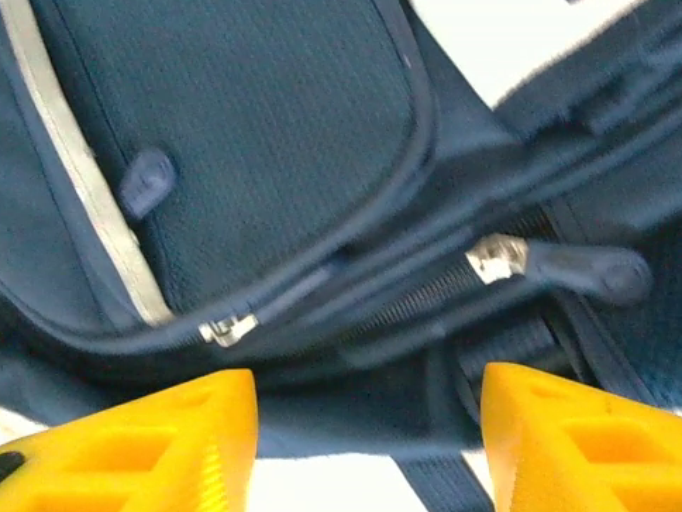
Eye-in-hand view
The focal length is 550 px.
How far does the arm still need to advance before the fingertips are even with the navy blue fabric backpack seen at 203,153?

7.6 centimeters

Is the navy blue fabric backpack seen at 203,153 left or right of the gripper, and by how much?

4.7 centimeters left

